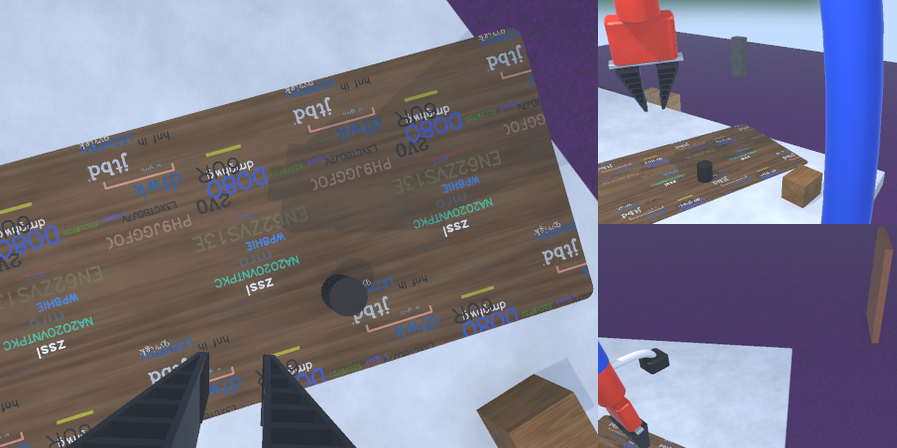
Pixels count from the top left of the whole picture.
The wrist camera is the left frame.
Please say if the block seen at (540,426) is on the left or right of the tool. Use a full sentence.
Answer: To reach the block seen at (540,426), the hand has to go right.
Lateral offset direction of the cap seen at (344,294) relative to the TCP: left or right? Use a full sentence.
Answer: With respect to the fingers, the cap seen at (344,294) is located on the right.
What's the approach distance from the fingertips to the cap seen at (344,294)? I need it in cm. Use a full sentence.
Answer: Measured along the approach axis, the fingertips are short of the cap seen at (344,294) by 11.9 centimetres.
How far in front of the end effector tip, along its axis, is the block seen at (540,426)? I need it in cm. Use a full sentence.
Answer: Ignoring sideways offset, the block seen at (540,426) is ahead of the fingertips along the gripper's axis by 9.8 centimetres.
